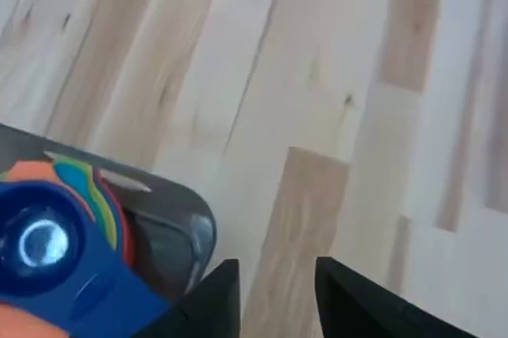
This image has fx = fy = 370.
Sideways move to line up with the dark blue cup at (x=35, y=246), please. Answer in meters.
0.11 m to the left
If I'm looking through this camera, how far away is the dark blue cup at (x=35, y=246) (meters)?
0.17 m
